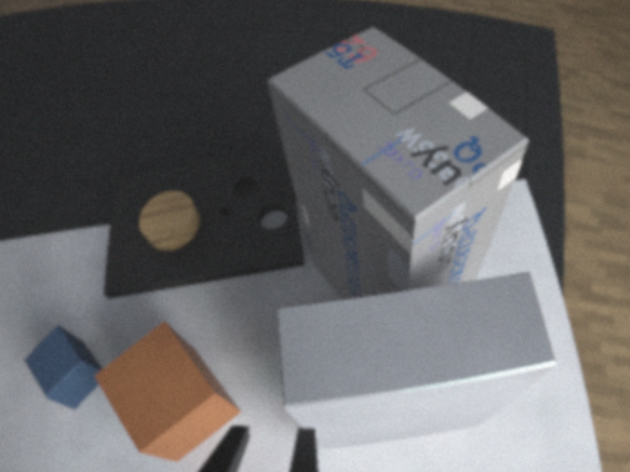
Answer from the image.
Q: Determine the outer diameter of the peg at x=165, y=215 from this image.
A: 3.9 centimetres
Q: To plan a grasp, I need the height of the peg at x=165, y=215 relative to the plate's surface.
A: 1.2 centimetres
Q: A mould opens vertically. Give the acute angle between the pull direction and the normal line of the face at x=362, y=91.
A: 0 deg
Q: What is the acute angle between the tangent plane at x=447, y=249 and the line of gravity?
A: 0 deg
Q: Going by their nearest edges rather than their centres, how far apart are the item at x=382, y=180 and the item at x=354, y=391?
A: 1.0 centimetres
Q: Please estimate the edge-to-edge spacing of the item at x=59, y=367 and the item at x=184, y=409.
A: 2.4 centimetres
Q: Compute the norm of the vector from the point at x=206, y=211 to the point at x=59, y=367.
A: 14.2 centimetres
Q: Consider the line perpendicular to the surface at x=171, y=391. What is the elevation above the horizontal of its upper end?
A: 90 deg
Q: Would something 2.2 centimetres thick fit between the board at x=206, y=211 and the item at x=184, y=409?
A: Yes
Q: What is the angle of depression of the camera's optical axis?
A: 58 deg
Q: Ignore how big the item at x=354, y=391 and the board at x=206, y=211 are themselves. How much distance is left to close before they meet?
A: 8.1 centimetres
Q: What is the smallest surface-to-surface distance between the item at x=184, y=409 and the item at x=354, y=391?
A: 4.6 centimetres
